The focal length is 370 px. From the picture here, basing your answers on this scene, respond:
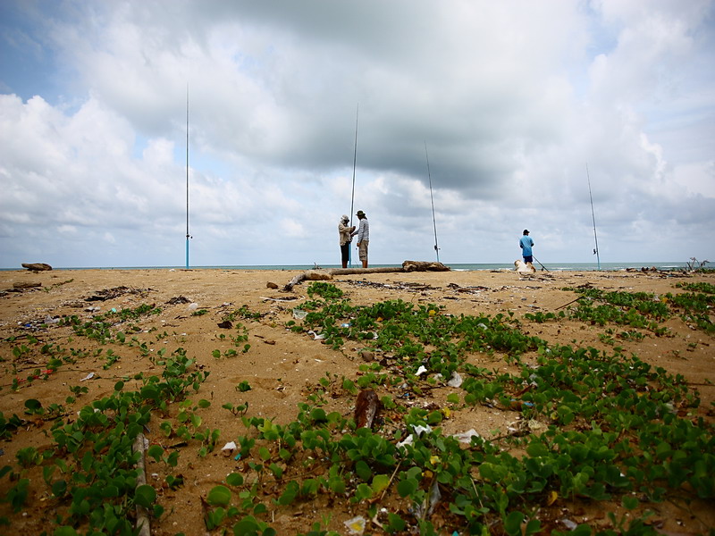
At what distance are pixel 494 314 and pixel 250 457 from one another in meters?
4.84

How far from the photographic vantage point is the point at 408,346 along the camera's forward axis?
14.8 ft

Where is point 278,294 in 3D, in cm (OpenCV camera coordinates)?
(-167, 56, 785)

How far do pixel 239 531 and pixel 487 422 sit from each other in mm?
2038

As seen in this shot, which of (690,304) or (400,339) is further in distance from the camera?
(690,304)

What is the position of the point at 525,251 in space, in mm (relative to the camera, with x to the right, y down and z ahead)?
(8029, -792, 17844)

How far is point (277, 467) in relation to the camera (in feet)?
7.81

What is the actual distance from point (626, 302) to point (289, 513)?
22.6 feet

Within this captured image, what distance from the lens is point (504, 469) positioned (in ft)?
7.20

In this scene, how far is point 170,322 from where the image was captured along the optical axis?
604 centimetres

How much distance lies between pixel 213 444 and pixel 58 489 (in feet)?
2.97

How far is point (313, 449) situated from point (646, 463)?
2.08m

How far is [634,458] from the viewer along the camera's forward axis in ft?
7.04

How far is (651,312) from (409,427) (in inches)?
209

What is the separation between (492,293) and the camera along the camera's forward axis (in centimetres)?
842

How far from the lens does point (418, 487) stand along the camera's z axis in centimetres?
230

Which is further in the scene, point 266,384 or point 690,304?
point 690,304

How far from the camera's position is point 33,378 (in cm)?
387

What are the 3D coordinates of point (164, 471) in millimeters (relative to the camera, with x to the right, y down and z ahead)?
(-1293, 1365, 2500)

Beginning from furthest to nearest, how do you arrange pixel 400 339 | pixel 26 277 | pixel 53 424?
pixel 26 277 → pixel 400 339 → pixel 53 424

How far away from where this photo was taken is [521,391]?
349 cm

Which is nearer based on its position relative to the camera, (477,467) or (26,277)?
(477,467)

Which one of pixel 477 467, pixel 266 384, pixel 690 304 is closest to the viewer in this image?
pixel 477 467
